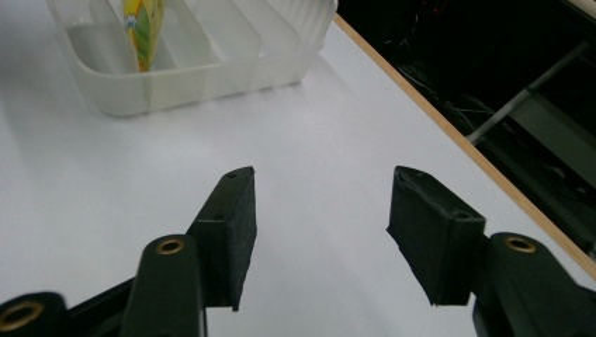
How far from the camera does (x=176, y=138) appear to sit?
0.26m

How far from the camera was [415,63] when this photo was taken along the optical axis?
6.388 ft

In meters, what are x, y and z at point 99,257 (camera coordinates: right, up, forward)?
(-0.122, -0.055, 0.187)

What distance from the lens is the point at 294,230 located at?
24.3cm

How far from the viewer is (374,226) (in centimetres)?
27.3

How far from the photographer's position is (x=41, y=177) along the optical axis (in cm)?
20.2

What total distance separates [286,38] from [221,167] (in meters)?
0.15

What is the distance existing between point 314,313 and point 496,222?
24.2 centimetres

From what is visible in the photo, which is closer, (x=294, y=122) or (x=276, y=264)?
(x=276, y=264)

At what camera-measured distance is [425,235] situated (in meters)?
0.08

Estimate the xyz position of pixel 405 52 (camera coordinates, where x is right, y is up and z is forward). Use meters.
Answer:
(0.641, 0.686, 1.805)

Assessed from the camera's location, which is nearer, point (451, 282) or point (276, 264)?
point (451, 282)

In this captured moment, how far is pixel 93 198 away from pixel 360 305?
20.3 centimetres

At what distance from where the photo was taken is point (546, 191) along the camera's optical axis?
5.242 feet

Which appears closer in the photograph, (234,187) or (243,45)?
(234,187)

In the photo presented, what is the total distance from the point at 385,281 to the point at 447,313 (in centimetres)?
5.8

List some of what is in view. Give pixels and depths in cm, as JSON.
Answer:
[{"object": "pouch", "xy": [142, 28], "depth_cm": 20.8}, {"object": "tray", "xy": [197, 72], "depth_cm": 24.2}]

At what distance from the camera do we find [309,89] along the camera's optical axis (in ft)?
1.16
